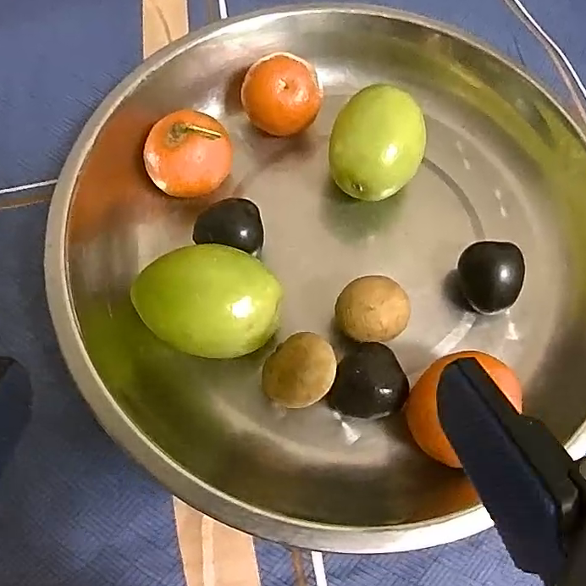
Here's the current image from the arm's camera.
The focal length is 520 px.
If the robot visits the round brown fruit at 371,306 first and then the large green fruit at 207,299, which way does it travel between them, right or left? left
Would pushing the round brown fruit at 371,306 to the right, as seen from the camera, move it toward the large green fruit at 207,299? no
Panning which way, left or right, would carry the steel bowl at 508,168 out of view before it ever reaches the centre? left
